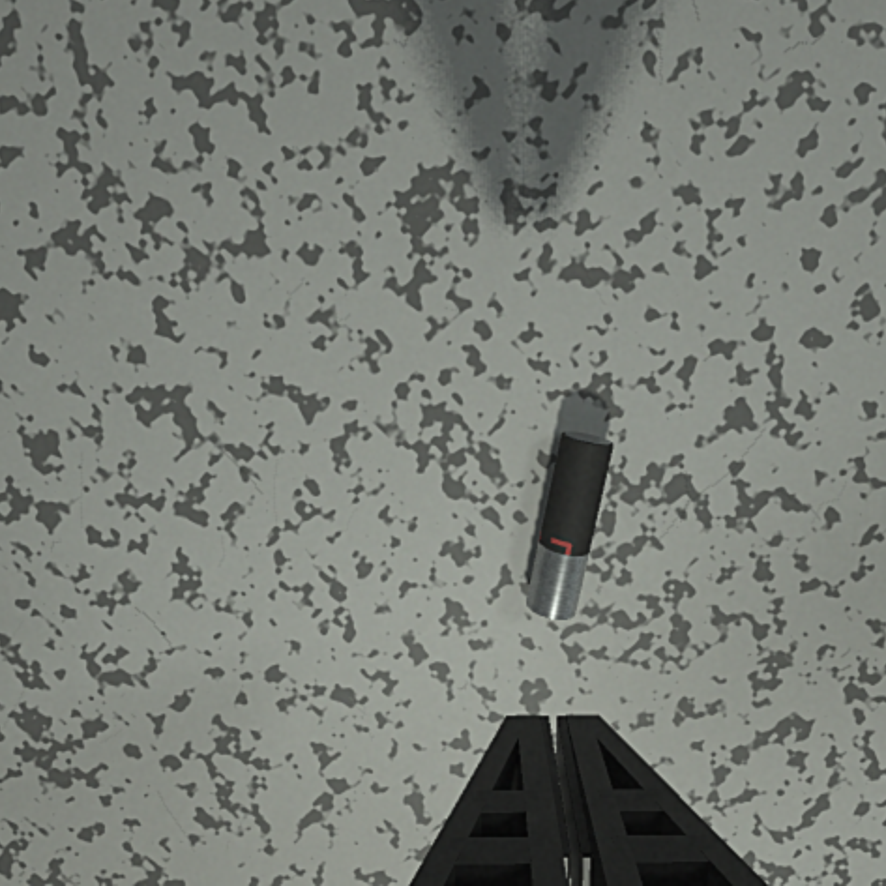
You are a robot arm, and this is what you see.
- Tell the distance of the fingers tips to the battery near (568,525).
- My estimate: 8 centimeters.
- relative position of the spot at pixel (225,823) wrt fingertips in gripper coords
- 9 centimeters to the left, 10 centimeters down and 10 centimeters forward to get there.
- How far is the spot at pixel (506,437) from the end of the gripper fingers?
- That's about 10 centimeters.
